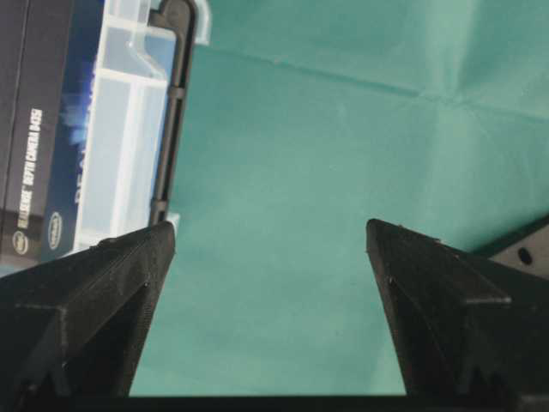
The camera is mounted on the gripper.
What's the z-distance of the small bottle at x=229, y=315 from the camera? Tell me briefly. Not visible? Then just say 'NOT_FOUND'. NOT_FOUND
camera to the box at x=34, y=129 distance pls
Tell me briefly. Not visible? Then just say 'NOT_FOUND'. 27.6 cm, roughly.
